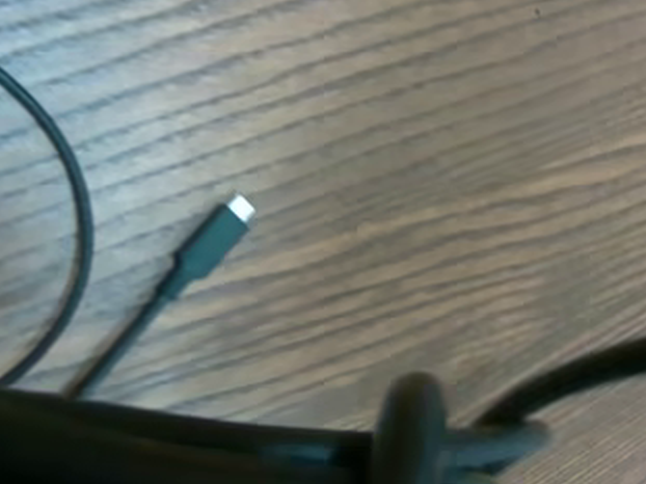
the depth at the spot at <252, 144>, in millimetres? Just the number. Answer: 230
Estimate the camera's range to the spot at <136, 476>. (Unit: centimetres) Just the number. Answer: 7.1
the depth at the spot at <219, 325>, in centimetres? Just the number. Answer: 22.6
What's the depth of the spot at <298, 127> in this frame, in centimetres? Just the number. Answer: 23.8
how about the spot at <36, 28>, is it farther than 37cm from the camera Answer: no
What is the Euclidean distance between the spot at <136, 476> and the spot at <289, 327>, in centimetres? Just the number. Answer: 16.8
